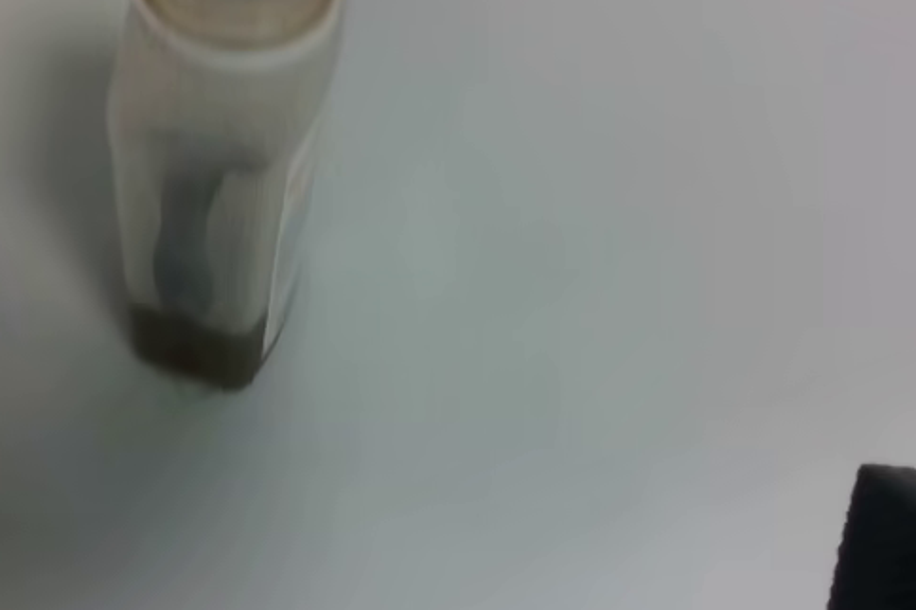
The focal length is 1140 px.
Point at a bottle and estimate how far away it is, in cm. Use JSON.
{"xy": [228, 55], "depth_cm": 20.7}
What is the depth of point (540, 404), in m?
0.350
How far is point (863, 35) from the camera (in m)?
0.439
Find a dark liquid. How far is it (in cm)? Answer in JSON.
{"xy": [173, 343], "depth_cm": 31.6}
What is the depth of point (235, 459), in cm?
32.9
